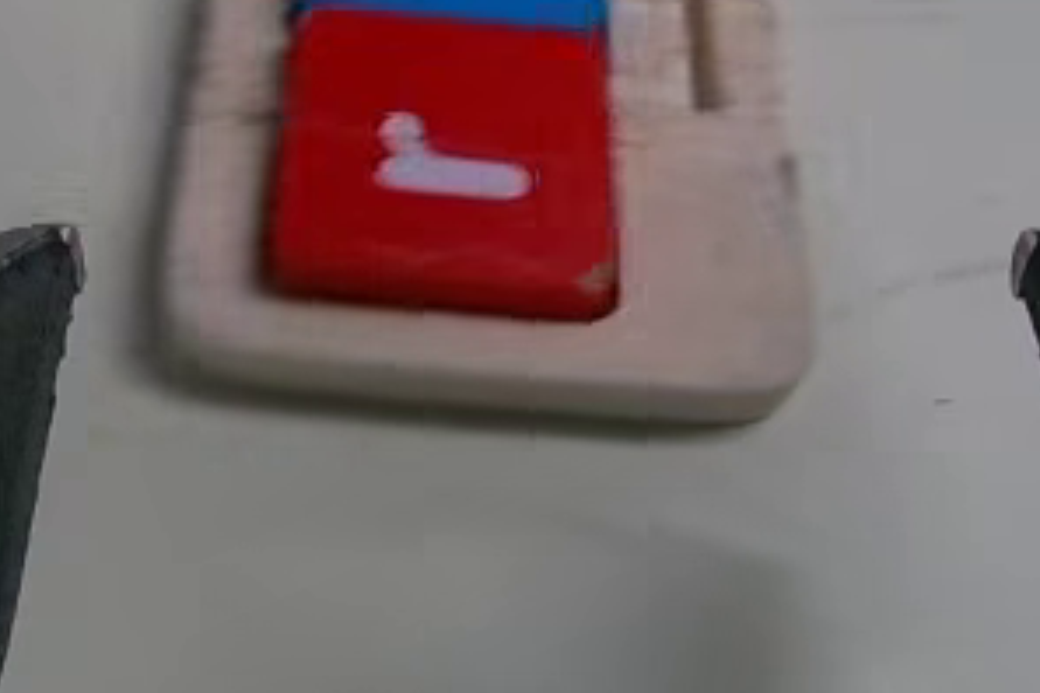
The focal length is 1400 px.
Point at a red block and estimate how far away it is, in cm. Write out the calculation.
Pixel: (442, 155)
Edge pixels: (280, 148), (611, 180)
Span in the image = √((611 - 280)² + (180 - 148)²) = 333 px
Actual span ≈ 3.2 cm
Distance = focal length · actual span / span in the image = 1400 · 3.2 / 333 = 13.5 cm
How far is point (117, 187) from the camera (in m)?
0.151
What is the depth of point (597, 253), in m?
0.131
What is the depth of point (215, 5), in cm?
15.6
